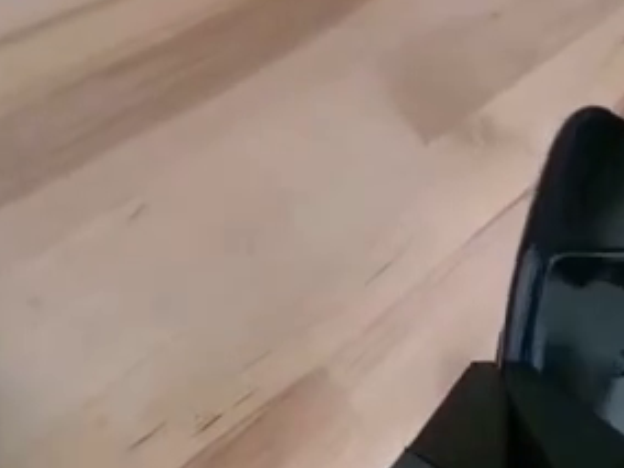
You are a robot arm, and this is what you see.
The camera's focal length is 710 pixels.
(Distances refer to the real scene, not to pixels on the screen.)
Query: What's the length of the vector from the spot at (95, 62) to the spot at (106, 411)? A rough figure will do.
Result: about 13 cm
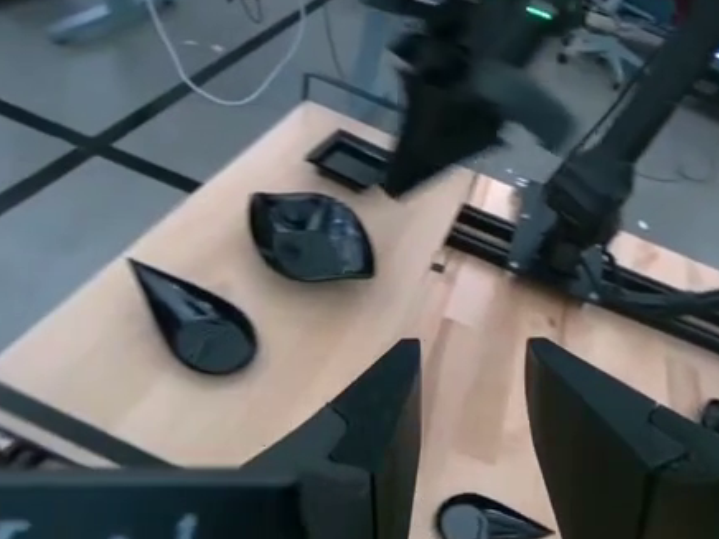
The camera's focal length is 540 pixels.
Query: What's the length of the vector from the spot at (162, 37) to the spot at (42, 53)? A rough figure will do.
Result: about 49 cm
